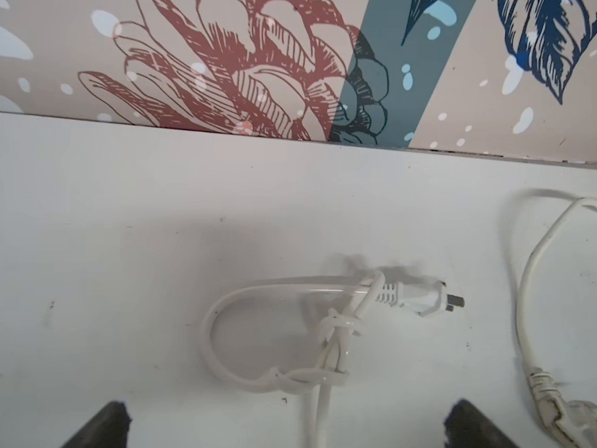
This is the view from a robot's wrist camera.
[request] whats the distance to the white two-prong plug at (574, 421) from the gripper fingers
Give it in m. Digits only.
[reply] 0.21
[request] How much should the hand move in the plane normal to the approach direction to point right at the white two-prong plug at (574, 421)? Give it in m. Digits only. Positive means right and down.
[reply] (0.17, 0.10)
